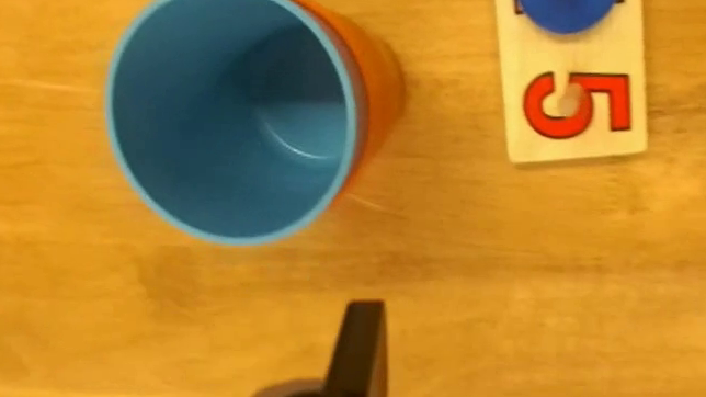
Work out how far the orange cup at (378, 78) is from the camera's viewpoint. 28.8 cm
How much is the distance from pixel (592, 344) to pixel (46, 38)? 27.3 cm
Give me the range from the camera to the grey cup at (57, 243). I'd need a view that shows the grey cup, and this one doesn't.
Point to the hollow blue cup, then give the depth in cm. (198, 117), 30.2 cm
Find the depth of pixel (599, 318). 33.2 cm
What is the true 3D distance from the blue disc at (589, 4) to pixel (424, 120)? 8.3 cm
